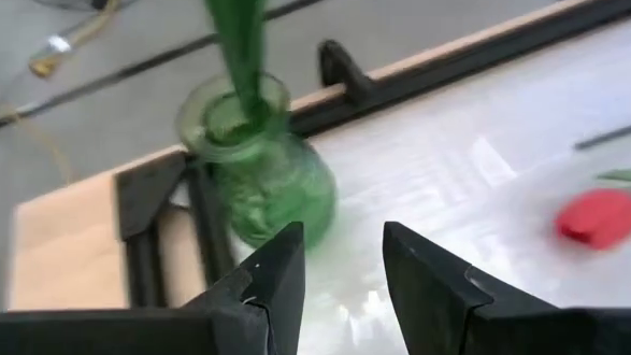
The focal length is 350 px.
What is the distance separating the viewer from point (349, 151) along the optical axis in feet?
0.970

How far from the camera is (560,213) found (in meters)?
0.230

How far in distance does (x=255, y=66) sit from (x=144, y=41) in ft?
6.202

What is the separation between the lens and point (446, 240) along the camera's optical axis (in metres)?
0.251

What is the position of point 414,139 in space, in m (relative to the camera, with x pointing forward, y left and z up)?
(0.293, -0.083, 0.032)

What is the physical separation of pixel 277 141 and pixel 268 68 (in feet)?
4.731

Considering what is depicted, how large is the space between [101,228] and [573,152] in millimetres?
381

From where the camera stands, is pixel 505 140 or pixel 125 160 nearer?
pixel 505 140

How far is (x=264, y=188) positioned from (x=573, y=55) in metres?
0.310

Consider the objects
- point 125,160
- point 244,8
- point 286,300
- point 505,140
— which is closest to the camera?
point 286,300

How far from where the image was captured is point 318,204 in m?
0.220

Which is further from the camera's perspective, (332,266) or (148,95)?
(148,95)

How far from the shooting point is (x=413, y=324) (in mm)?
82

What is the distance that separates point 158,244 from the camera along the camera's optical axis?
0.869ft

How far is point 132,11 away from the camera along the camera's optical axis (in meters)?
1.841

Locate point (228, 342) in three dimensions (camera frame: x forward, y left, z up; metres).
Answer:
(0.040, 0.010, -0.019)

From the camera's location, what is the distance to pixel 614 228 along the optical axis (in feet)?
0.712

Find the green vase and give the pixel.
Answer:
(257, 169)
